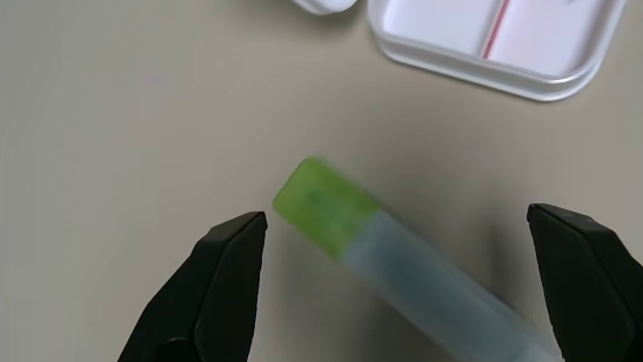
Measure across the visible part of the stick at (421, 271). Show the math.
Physical size ~ 2.6 cm
Edge pixels: (393, 306), (439, 251)
Apparent size = sqrt((439 - 393)**2 + (306 - 251)**2) = 72 px
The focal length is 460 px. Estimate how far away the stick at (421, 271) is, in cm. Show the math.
Depth = focal length * physical size / apparent size = 460 * 2.6 / 72 = 16.6 cm
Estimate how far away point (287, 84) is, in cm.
19.3
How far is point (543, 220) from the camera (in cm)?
10.9
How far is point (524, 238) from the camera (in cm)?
16.4
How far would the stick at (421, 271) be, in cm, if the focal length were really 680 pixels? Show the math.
Depth = focal length * physical size / apparent size = 680 * 2.6 / 72 = 24.6 cm
